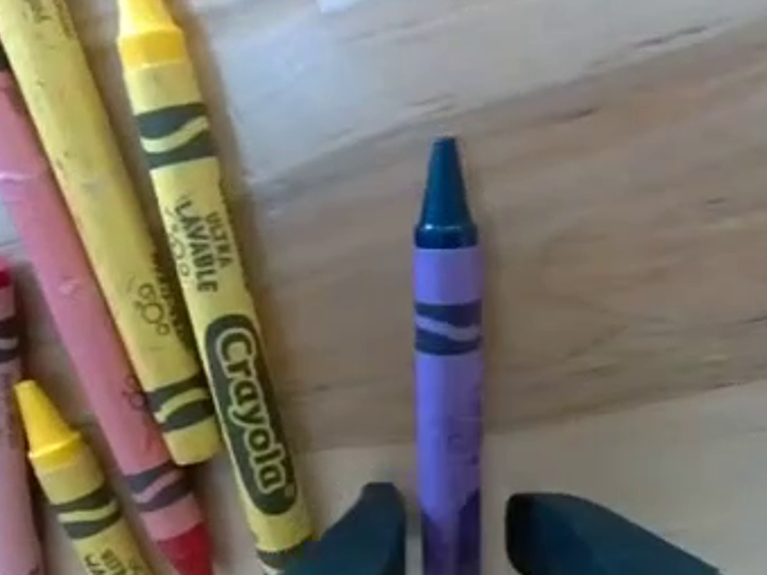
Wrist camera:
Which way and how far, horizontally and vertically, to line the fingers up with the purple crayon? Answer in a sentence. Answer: For a straight-on approach to the purple crayon, shift the end effector 6 millimetres left and 21 millimetres up.
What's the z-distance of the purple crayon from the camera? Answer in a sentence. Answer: The depth of the purple crayon is 93 millimetres.
